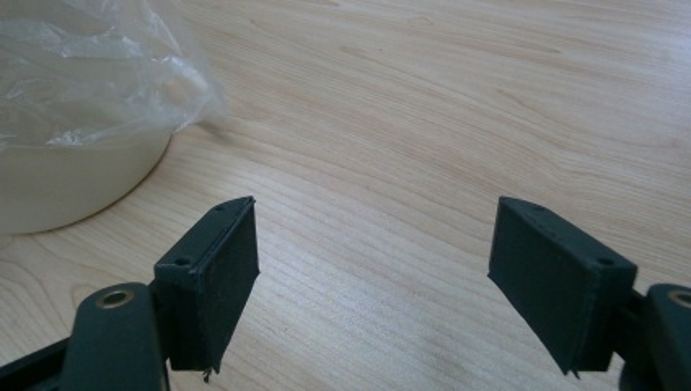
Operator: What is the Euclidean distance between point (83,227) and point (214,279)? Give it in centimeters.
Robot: They're about 16.4 centimeters apart.
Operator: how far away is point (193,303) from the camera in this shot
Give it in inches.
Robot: Looks like 2.6 inches.
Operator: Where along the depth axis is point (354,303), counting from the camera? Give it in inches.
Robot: 6.1 inches.
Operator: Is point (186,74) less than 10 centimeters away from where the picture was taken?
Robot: Nope.
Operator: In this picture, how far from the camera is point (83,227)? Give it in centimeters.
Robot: It's about 18.8 centimeters away.
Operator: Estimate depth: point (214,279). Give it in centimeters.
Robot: It's about 7.0 centimeters away.
